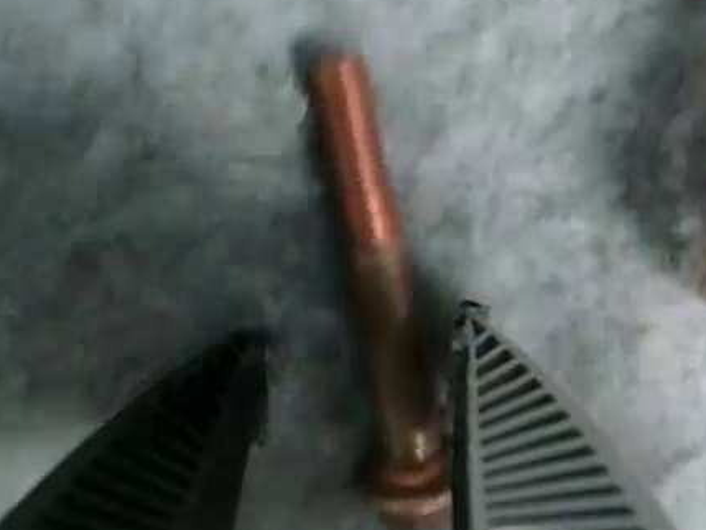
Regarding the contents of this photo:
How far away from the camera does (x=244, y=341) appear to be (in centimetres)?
11.8

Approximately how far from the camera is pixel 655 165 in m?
0.14

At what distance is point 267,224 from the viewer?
11.7 centimetres

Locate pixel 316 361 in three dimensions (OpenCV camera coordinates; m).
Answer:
(-0.006, 0.016, 0.123)

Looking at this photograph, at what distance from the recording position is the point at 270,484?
0.12m

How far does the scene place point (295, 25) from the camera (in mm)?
114

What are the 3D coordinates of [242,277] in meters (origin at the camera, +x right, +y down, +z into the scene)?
(-0.018, 0.002, 0.118)

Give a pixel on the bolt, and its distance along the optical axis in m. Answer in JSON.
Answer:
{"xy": [364, 221], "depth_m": 0.114}

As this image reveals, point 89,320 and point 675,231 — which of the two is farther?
point 675,231

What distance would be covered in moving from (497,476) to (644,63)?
0.08m

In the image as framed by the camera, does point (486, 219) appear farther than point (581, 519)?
Yes

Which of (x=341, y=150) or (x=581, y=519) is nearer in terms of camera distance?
(x=581, y=519)

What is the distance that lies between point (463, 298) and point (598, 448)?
0.04 metres

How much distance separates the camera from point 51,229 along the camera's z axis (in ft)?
0.35

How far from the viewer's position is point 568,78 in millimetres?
128

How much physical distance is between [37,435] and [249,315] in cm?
3.7

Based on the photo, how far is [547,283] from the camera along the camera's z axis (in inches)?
5.23

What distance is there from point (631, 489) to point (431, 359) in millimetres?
42
